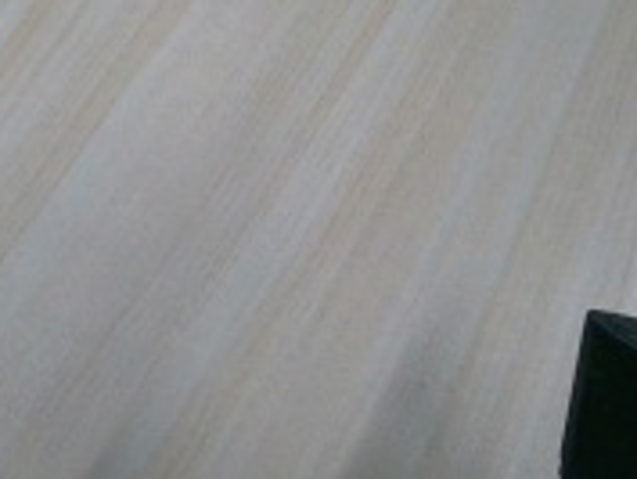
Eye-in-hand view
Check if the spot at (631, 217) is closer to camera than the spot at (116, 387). nope
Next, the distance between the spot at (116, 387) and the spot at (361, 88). 8.0 centimetres
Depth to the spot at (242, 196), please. 15.3 centimetres
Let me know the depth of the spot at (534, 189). 16.2 centimetres
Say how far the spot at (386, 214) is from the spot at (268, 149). 2.7 centimetres
